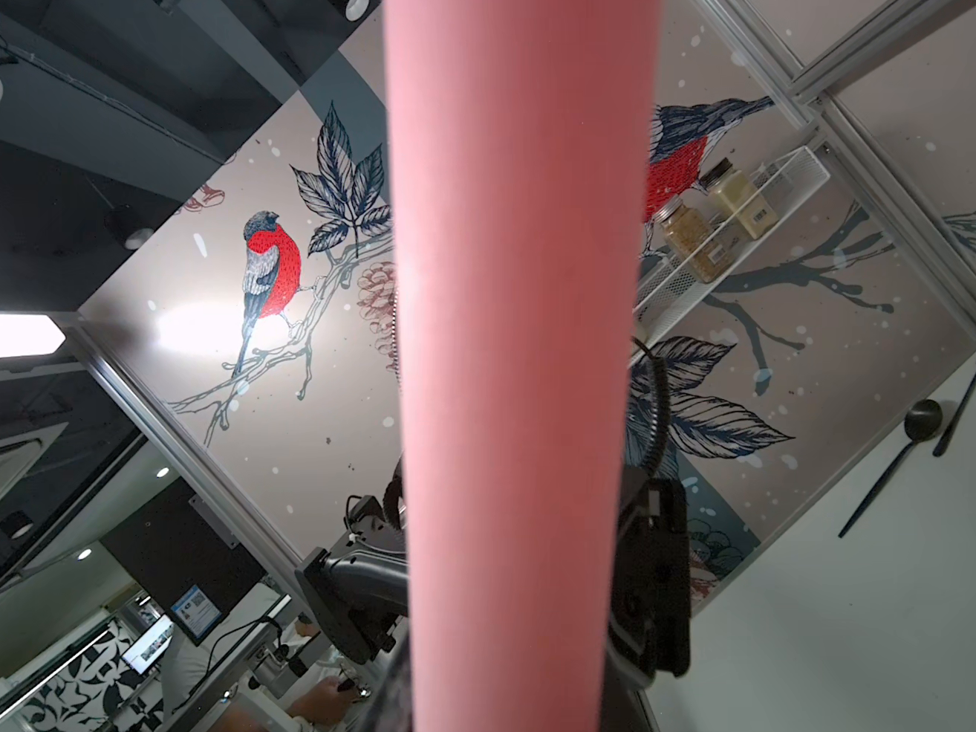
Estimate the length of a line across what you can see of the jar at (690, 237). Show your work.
True span ≈ 11.4 cm
Endpoints: (662, 207), (723, 272)
Apparent span = √((723 - 662)² + (272 - 207)²) = 89 px
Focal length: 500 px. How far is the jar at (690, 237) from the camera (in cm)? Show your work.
Depth = focal length · true span / apparent span = 500 · 11.4 / 89 = 64.0 cm
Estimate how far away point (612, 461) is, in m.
0.06
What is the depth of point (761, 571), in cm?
68.0
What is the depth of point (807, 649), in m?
0.55
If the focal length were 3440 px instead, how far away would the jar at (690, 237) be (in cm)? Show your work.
Depth = focal length · true span / apparent span = 3440 · 11.4 / 89 = 440.6 cm
